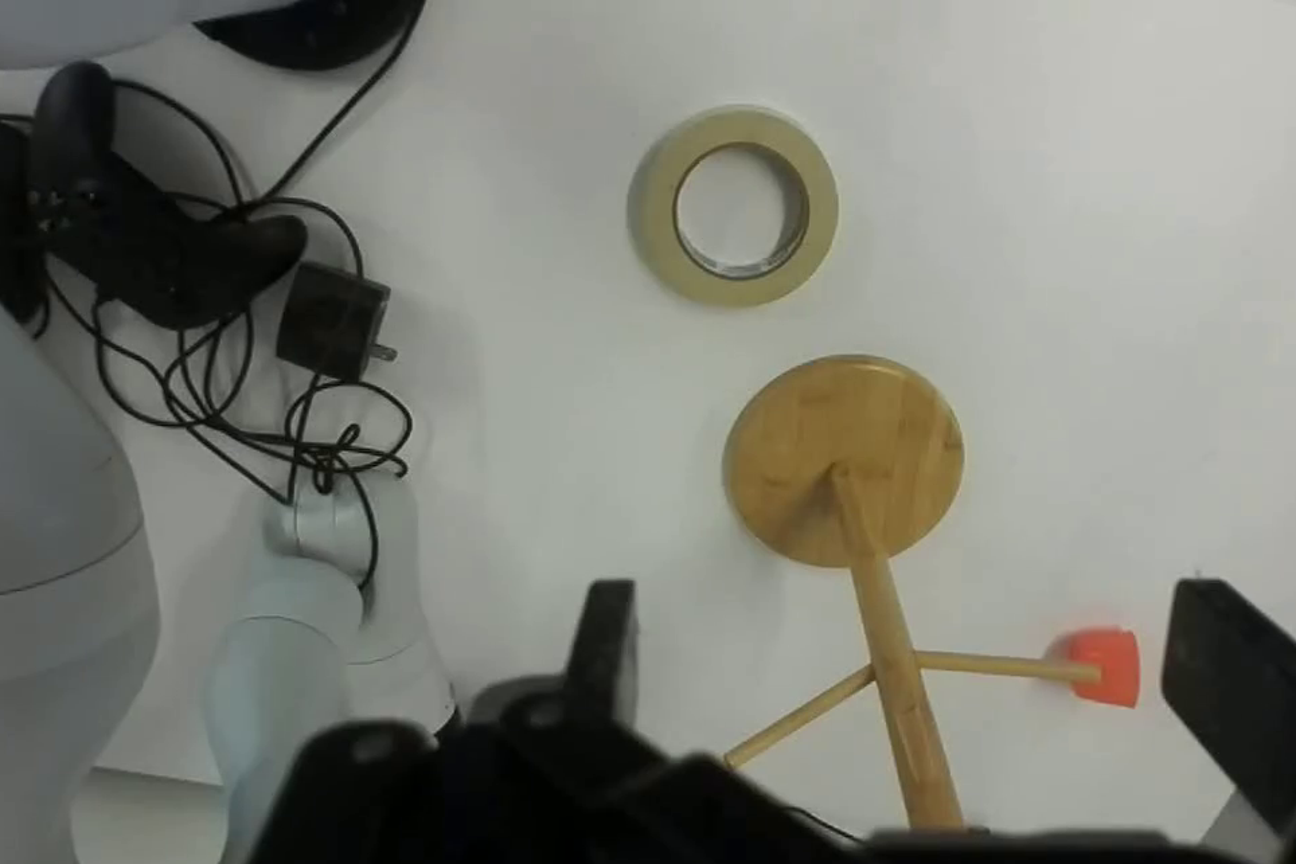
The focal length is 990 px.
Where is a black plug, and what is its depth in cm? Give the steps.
Location: (335, 307)
Edges: (325, 375), (357, 277)
Span in the image = sqrt((357 - 325)**2 + (375 - 277)**2) = 103 px
Physical span ~ 6.3 cm
Distance = focal length * physical span / span in the image = 990 * 6.3 / 103 = 60.6 cm
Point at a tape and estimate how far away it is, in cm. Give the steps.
Location: (753, 129)
Edges: (649, 265), (820, 151)
Span in the image = sqrt((820 - 649)**2 + (265 - 151)**2) = 206 px
Physical span ~ 12.3 cm
Distance = focal length * physical span / span in the image = 990 * 12.3 / 206 = 59.1 cm
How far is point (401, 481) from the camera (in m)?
0.695
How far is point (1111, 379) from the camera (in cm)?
65.3
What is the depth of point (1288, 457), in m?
0.678
